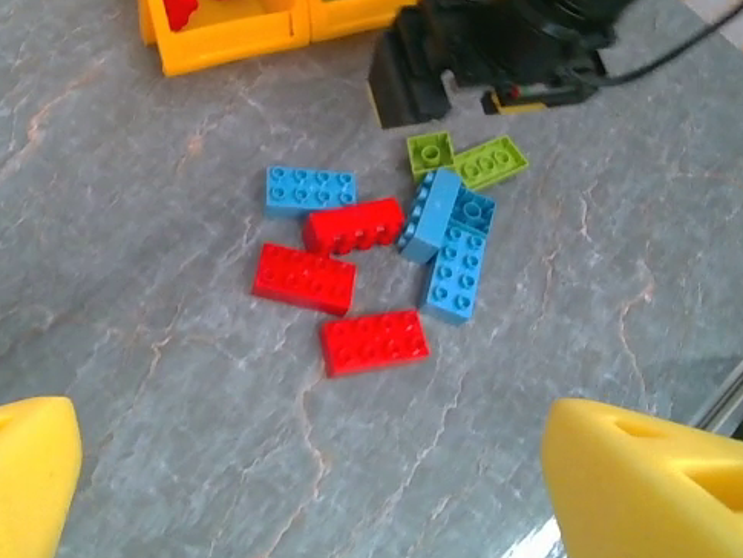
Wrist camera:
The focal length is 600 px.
Question: How far is the small red lego at (345, 230) displaced sideways from the gripper fingers?
Answer: 23 millimetres right.

Question: Report the distance the small red lego at (345, 230) lies ahead of the fingertips along the gripper's heading.
Answer: 283 millimetres ahead.

